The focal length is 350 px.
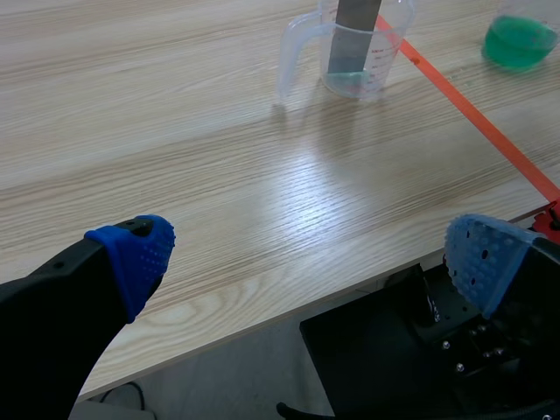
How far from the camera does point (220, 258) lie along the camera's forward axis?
281 millimetres

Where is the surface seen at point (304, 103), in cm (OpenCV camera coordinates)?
(2.5, -12.5, 38.0)

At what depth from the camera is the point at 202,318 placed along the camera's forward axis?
25.6cm

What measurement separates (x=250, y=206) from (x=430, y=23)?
386 millimetres

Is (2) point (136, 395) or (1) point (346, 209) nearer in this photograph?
(1) point (346, 209)

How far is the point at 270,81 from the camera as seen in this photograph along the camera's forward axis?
399 mm

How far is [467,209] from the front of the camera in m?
0.31

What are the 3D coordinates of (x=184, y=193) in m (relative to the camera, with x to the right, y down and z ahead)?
(-0.090, -0.021, 0.314)

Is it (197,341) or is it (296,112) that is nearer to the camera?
(197,341)

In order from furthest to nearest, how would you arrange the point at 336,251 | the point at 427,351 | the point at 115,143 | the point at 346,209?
1. the point at 427,351
2. the point at 115,143
3. the point at 346,209
4. the point at 336,251

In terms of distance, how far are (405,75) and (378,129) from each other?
103 millimetres

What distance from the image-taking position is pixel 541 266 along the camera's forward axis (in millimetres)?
79

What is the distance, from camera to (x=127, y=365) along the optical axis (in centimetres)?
23.7

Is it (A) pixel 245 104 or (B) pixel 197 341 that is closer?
(B) pixel 197 341

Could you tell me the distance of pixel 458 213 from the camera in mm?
309

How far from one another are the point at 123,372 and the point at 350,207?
0.22 metres

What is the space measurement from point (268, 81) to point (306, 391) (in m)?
0.74

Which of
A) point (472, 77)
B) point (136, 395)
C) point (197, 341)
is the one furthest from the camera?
point (136, 395)

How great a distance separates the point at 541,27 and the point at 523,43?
2.0cm

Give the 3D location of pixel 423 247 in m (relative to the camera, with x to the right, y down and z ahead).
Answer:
(0.119, 0.026, 0.290)

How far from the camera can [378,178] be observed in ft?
1.07

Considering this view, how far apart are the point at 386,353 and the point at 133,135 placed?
411 millimetres

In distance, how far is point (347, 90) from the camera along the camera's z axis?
0.38 metres
